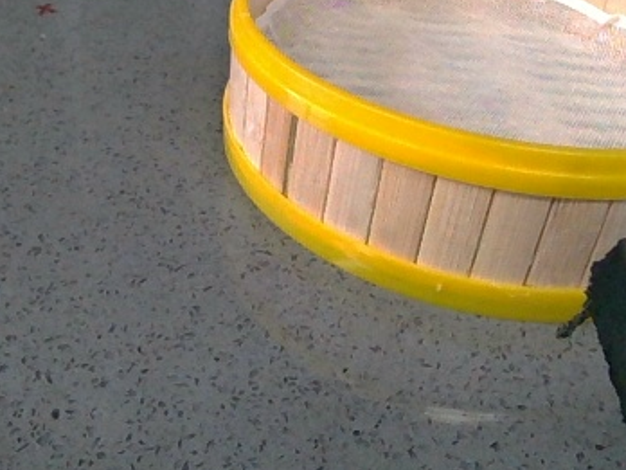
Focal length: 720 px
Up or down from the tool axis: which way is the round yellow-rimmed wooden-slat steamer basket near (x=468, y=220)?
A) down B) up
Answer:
A) down
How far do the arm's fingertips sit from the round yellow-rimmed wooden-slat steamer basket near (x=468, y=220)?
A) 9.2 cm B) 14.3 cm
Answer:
B) 14.3 cm
